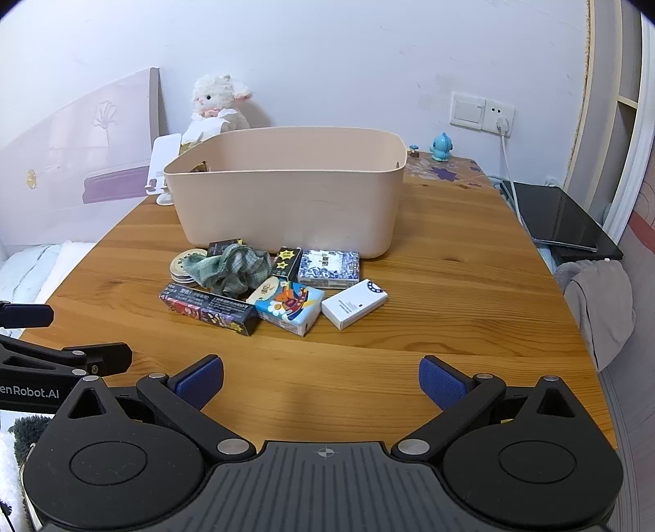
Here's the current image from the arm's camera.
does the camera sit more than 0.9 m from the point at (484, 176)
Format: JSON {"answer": false}
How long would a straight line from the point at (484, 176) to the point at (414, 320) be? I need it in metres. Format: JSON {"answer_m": 0.505}
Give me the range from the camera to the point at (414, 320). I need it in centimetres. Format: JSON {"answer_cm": 29.5}
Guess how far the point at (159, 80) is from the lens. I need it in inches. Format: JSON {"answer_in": 24.5}
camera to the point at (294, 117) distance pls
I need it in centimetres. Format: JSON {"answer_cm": 69.3}
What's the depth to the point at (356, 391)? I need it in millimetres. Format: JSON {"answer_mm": 240}
